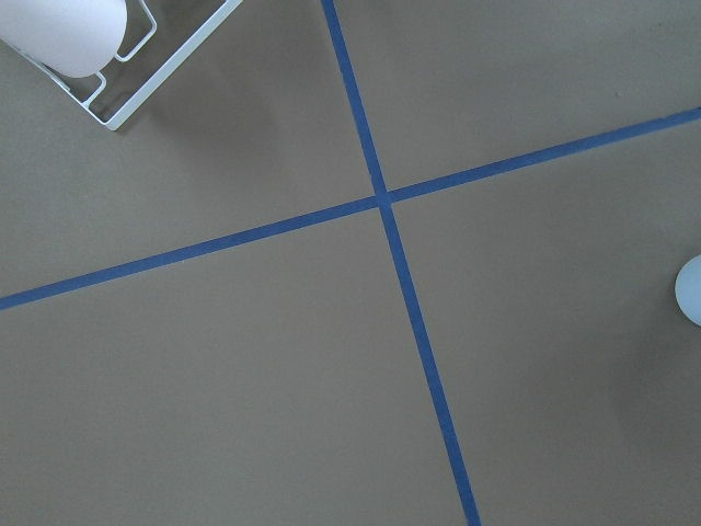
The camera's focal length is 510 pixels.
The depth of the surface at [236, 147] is 42.5 cm.
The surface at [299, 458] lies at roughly 39.5 cm from the camera.
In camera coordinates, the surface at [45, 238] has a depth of 42.6 cm.
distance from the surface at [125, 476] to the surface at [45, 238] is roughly 20.6 cm
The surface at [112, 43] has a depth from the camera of 34.2 cm.
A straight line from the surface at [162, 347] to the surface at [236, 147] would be 17.5 cm long.
